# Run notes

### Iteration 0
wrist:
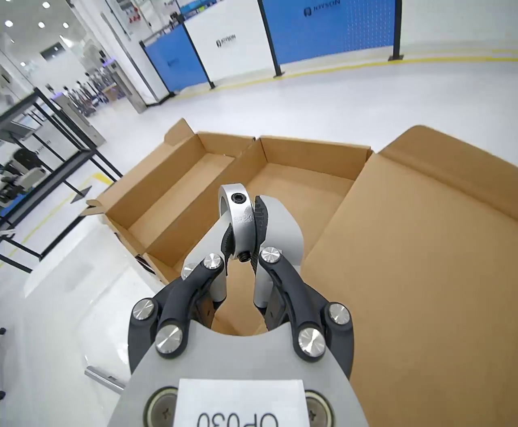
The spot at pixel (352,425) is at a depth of 4 centimetres.
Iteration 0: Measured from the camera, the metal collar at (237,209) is 12 centimetres away.

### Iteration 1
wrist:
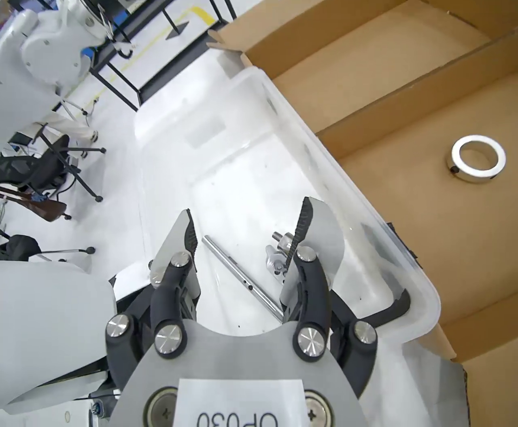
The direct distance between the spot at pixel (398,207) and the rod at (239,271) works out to 21 centimetres.
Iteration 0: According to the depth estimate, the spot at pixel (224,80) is 358 centimetres from the camera.

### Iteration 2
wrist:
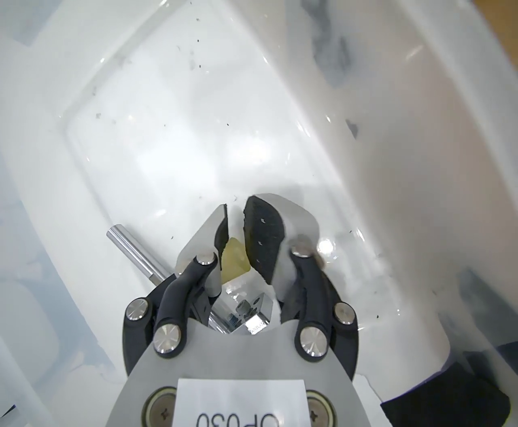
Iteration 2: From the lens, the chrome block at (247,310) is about 14 centimetres away.
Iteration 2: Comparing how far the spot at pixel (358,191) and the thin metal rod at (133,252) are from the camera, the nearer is the spot at pixel (358,191).
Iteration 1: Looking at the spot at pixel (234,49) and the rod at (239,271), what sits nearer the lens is the rod at (239,271).
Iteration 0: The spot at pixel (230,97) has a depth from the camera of 286 centimetres.
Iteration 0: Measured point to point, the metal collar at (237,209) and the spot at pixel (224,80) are 433 centimetres apart.
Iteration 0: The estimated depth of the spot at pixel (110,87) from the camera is 376 centimetres.
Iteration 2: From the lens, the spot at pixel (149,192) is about 15 centimetres away.
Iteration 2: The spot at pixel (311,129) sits 11 centimetres from the camera.
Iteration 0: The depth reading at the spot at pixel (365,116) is 153 centimetres.
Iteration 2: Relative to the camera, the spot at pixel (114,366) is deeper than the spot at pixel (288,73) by 9 centimetres.
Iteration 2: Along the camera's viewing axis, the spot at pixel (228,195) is 13 centimetres out.
